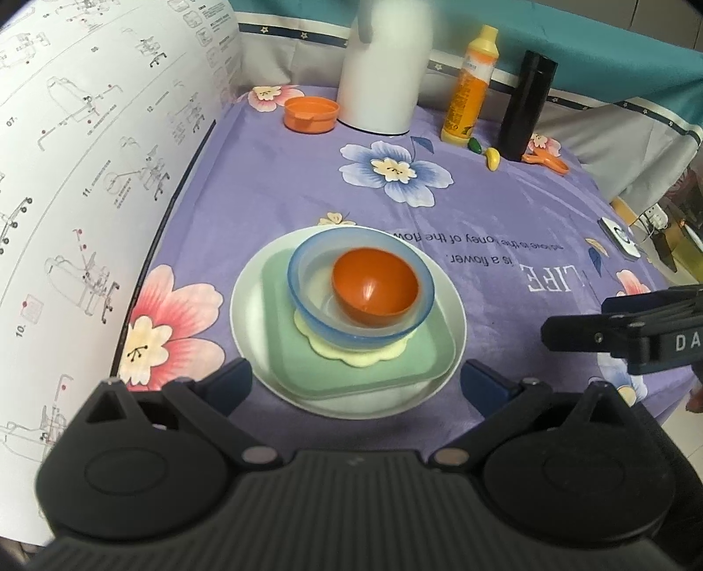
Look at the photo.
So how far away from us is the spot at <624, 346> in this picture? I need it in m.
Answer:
Its depth is about 0.111 m.
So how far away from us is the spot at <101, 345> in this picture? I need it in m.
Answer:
Its depth is about 0.225 m.
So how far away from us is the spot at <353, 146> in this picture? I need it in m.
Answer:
Its depth is about 0.477 m.
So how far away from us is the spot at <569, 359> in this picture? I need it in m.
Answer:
Its depth is about 0.271 m.
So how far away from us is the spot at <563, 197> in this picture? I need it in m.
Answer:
Its depth is about 0.513 m.
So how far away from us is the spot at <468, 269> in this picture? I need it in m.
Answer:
Its depth is about 0.335 m.
